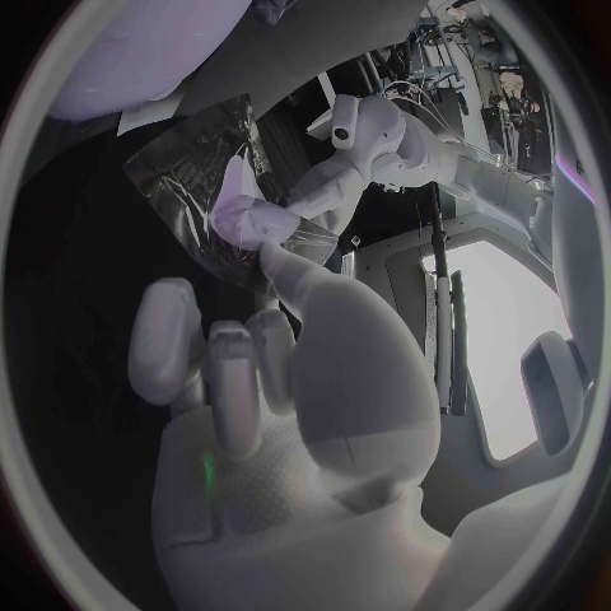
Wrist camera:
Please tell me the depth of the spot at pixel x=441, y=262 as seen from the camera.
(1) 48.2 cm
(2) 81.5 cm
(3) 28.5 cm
(1) 48.2 cm
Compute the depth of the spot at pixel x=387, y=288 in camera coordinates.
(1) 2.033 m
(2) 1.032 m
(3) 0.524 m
(1) 2.033 m
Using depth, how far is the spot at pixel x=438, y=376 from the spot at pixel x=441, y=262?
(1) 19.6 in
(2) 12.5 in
(2) 12.5 in
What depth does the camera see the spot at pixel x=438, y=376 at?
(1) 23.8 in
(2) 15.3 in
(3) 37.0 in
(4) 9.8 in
(2) 15.3 in
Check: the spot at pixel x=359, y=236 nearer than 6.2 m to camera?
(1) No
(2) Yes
(2) Yes
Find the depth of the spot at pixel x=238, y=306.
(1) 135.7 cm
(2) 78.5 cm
(2) 78.5 cm
